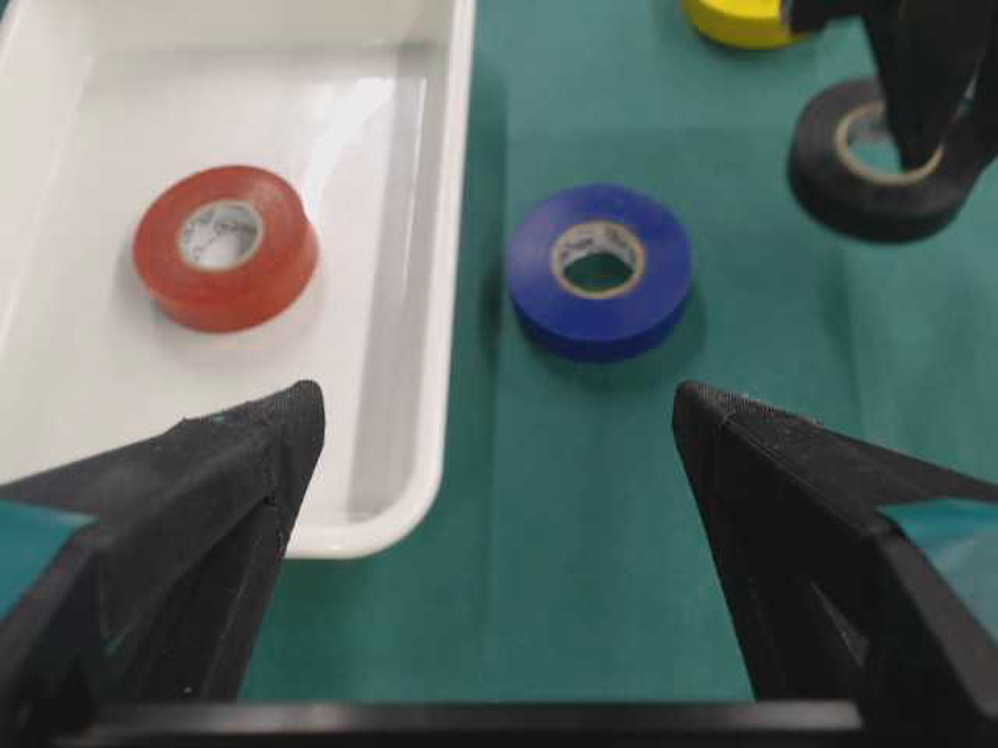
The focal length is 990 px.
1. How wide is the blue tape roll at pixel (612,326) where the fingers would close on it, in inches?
About 2.9 in, judging by the image.
